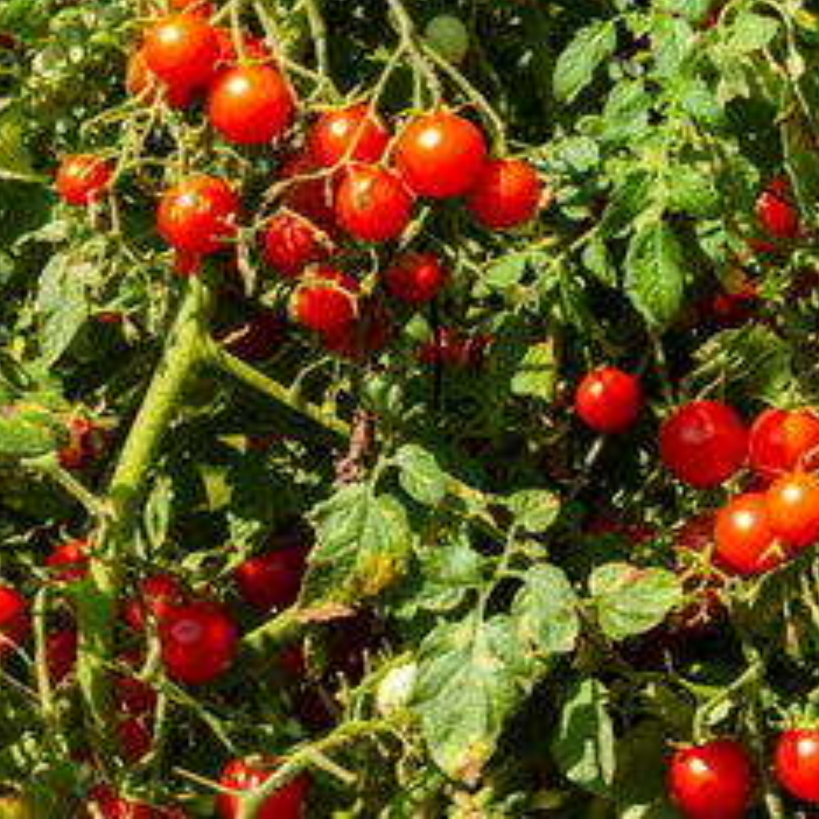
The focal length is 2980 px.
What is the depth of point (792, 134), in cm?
90.8
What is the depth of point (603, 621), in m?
0.897
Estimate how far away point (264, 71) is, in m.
0.882
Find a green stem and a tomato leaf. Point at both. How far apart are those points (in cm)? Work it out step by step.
Green stem: at (131, 509), depth ≈ 91.9 cm
Tomato leaf: at (467, 691), depth ≈ 87.0 cm
Gap in the image plane ≈ 11.6 cm
Depth gap = 91.9 - 87.0 = 4.9 cm
Total distance = sqrt(gap in the image plane^2 + depth gap^2) = sqrt(11.6^2 + 4.9^2) = 12.6 cm
